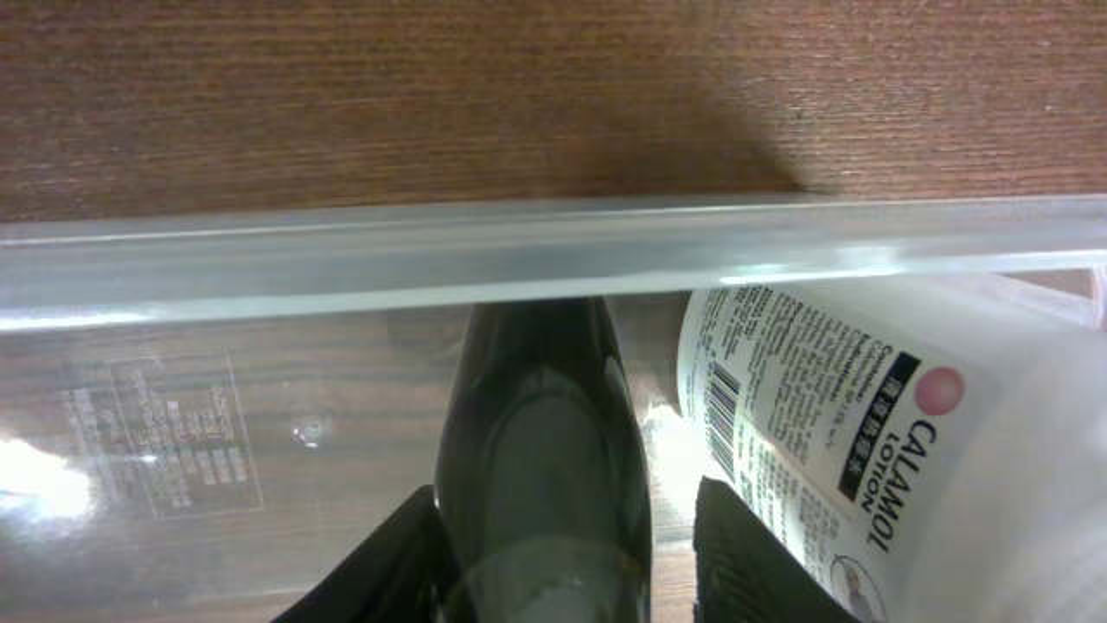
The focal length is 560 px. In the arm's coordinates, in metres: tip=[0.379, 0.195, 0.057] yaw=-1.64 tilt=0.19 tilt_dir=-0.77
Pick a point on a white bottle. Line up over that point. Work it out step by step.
White bottle: pixel (893, 398)
Going straight down, the gripper lands at: (547, 515)
Offset right in the picture ≈ 0.047 m
Offset up in the picture ≈ 0.026 m
Picture right, in the arm's axes = (cos(yaw), sin(yaw)) = (cos(-1.64), sin(-1.64)) = (-0.069, -0.998)
Picture up, in the arm's axes = (-sin(yaw), cos(yaw)) = (0.998, -0.069)
Move = offset right · picture right + offset up · picture up = 0.047 · (-0.069, -0.998) + 0.026 · (0.998, -0.069) = (0.023, -0.049) m
New position = tip + move = (0.379, 0.195) + (0.023, -0.049) = (0.402, 0.146) m
Distance to move = √(0.023² + (-0.049)²) = 0.054 m
Lined up before moving (within 0.02 m)? 0.054 ≥ 0.02, so no
